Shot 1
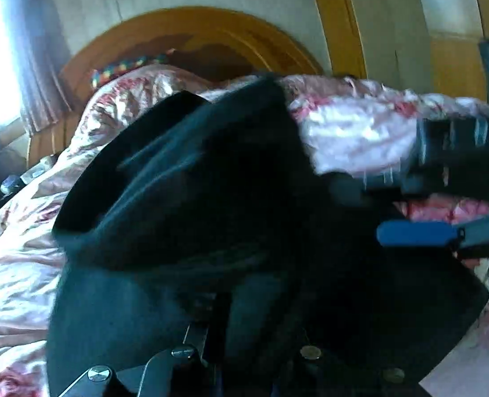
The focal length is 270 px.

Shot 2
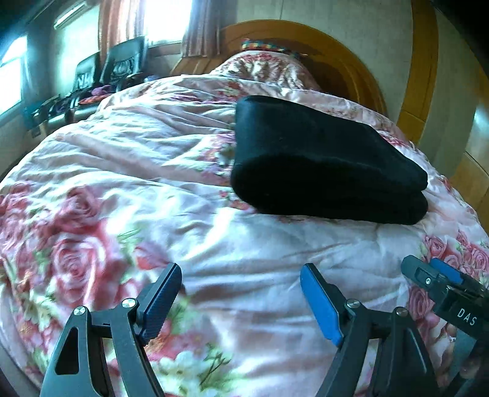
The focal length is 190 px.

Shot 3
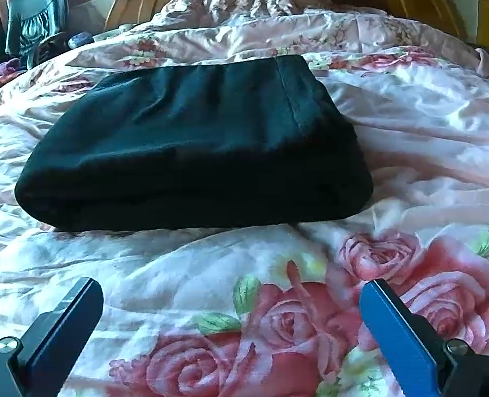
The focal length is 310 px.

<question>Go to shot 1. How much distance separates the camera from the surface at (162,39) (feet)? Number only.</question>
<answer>5.1</answer>
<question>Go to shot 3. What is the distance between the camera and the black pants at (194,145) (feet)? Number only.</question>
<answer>0.7</answer>
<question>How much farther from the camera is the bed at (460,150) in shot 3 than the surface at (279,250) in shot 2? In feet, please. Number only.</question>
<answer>0.4</answer>
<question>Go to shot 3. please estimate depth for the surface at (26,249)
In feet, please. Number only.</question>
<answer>0.7</answer>
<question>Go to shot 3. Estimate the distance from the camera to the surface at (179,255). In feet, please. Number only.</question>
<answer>0.6</answer>
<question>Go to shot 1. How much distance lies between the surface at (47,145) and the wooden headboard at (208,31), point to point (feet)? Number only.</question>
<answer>4.4</answer>
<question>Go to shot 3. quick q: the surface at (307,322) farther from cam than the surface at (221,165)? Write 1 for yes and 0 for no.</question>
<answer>0</answer>
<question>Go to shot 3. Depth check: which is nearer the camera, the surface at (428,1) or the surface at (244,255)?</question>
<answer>surface at (244,255)</answer>
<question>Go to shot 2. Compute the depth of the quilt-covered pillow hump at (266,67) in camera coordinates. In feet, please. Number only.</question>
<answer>3.3</answer>
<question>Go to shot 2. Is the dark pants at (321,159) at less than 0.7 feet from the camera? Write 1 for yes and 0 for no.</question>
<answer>1</answer>
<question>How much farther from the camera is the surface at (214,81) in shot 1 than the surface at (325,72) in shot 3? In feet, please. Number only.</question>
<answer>4.5</answer>
